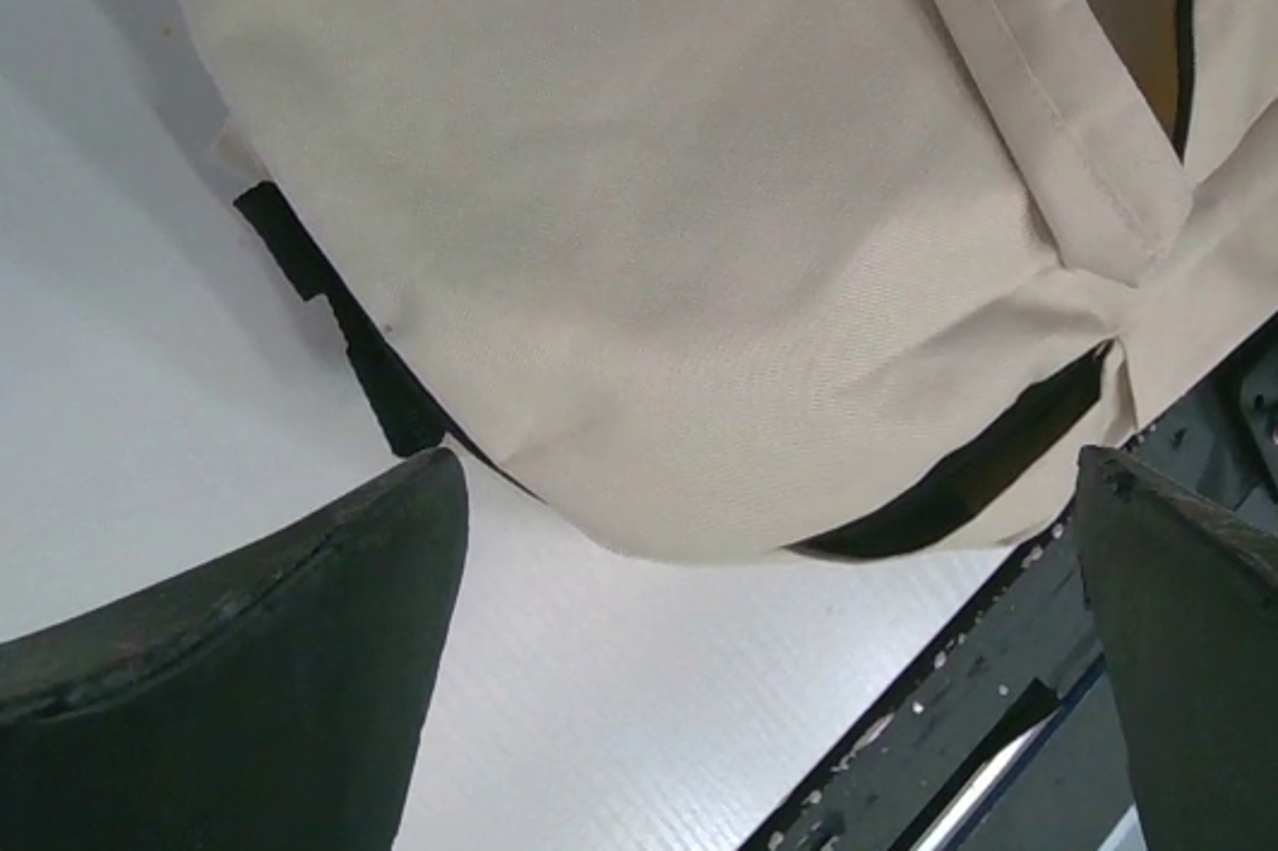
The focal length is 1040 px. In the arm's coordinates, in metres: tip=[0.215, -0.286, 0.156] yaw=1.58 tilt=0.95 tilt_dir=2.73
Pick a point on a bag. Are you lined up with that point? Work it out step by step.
Bag: pixel (669, 152)
Going straight down, the gripper lands at: (571, 415)
Error right in the picture: about 0.025 m
Error up in the picture: about 0.058 m
Picture right, in the arm's axes = (cos(yaw), sin(yaw)) = (cos(1.58), sin(1.58)) = (-0.009, 1.000)
Picture up, in the arm's axes = (-sin(yaw), cos(yaw)) = (-1.000, -0.009)
Move = error right * picture right + error up * picture up = 0.025 * (-0.009, 1.000) + 0.058 * (-1.000, -0.009) = (-0.058, 0.024) m
Goal = tip + move = (0.215, -0.286) + (-0.058, 0.024) = (0.157, -0.262) m
Distance to move = sqrt((-0.058)^2 + 0.024^2) = 0.063 m
Lined up (within 0.02 m)? 0.063 >= 0.02, so no
